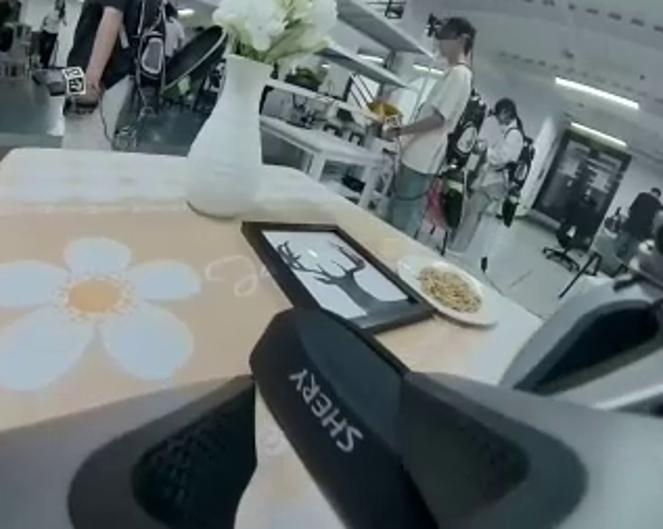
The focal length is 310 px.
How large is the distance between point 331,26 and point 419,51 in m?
3.34

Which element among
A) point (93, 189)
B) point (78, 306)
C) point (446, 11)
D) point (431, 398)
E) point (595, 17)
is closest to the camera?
point (431, 398)

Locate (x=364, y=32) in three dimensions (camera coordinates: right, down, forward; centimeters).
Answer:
(35.8, -240.6, 274.3)

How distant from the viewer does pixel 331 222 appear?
512 mm

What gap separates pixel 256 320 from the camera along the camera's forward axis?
260mm

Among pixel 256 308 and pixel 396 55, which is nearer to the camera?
pixel 256 308

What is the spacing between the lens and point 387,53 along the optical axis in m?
3.16

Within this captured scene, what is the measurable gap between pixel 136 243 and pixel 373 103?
3.15 meters

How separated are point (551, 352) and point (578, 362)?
1.3cm

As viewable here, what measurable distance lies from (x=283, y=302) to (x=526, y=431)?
0.25 meters

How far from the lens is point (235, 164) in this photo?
36.4 centimetres

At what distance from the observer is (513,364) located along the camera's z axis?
0.13 metres

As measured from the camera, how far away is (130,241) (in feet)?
0.94

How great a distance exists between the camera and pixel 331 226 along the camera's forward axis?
46.5cm

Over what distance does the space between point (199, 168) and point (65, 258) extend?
0.19m

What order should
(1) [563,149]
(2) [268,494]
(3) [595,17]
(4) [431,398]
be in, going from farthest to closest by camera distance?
(1) [563,149] > (3) [595,17] > (2) [268,494] > (4) [431,398]

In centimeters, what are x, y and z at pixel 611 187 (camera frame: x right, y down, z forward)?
(447.4, -110.1, 394.5)

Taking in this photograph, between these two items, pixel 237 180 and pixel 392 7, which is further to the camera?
pixel 392 7

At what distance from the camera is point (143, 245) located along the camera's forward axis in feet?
0.96

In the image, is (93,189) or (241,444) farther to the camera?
(93,189)

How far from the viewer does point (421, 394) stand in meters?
0.09

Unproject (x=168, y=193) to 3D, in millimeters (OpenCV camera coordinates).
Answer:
(-233, -97, 410)

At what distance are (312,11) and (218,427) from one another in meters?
0.36
